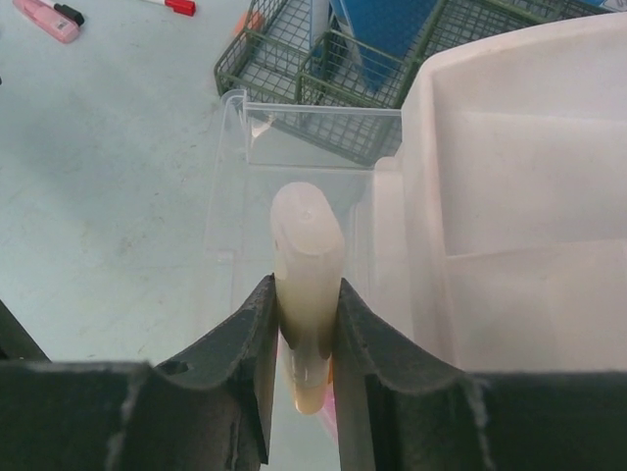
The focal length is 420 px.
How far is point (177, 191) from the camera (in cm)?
41.0
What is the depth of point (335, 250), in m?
0.112
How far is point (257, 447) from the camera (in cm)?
9.3
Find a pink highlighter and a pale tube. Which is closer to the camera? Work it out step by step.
Pink highlighter: pixel (47, 19), depth ≈ 46.0 cm
Pale tube: pixel (307, 235), depth ≈ 10.9 cm
Comparison: 10.9 < 46.0
Answer: pale tube
